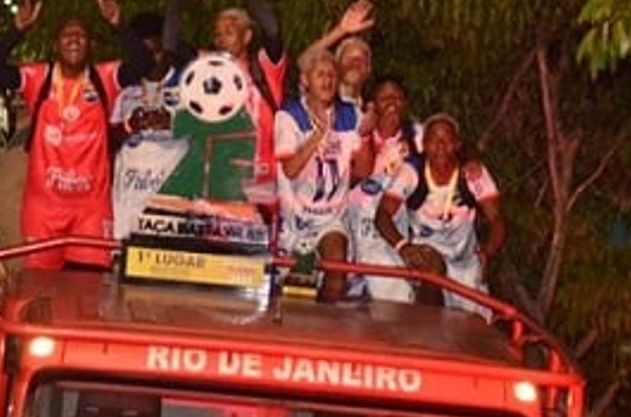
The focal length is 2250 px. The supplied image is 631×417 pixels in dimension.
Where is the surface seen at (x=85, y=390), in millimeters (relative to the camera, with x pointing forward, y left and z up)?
(6524, 666, -528)

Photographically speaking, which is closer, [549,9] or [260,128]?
[260,128]

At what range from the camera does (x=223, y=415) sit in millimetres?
6940

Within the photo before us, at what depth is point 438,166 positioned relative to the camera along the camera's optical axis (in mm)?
10733

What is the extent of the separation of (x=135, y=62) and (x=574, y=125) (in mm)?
5166

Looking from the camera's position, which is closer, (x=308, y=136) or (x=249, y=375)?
(x=249, y=375)

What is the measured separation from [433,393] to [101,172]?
3910 millimetres

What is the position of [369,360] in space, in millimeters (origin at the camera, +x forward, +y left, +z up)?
(6402, -154, -432)

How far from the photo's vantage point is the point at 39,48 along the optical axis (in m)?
14.7

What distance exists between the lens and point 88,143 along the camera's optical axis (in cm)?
999

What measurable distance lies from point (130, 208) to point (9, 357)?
3689 millimetres

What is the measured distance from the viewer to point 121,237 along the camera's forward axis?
31.4 ft

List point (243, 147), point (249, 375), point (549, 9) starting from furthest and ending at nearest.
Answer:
point (549, 9), point (243, 147), point (249, 375)

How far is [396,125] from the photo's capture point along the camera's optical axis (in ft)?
35.8

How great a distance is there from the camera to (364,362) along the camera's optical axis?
640cm

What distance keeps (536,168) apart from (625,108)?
31.6 inches

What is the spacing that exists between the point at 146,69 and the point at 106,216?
0.87 metres

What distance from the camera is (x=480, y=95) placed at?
49.4 ft

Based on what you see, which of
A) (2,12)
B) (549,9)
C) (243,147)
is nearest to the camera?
(243,147)

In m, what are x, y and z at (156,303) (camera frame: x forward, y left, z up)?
(6.99, 0.49, -0.29)

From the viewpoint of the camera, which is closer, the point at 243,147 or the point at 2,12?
the point at 243,147

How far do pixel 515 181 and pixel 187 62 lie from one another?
5.80 metres

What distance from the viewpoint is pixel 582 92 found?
15.1 meters
